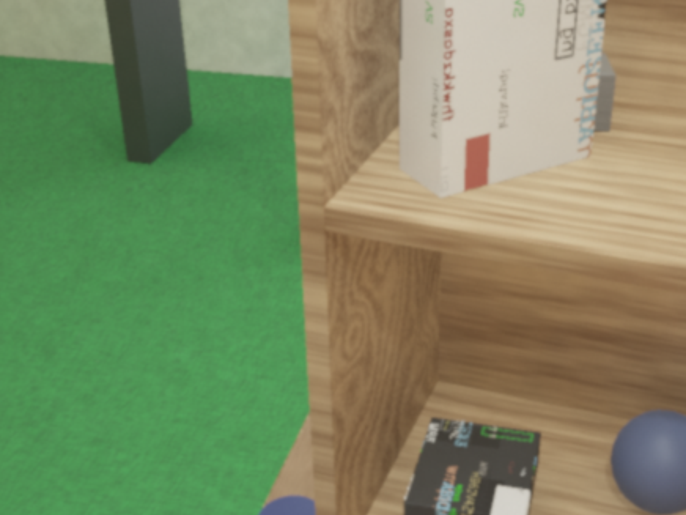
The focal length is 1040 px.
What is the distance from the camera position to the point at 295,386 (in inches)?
87.80

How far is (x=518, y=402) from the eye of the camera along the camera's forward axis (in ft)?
2.52

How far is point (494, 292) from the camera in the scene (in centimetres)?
73.6

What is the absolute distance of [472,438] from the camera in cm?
69.1

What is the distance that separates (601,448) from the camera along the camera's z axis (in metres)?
0.72

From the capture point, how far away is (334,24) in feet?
1.59

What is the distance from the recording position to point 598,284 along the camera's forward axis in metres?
0.70
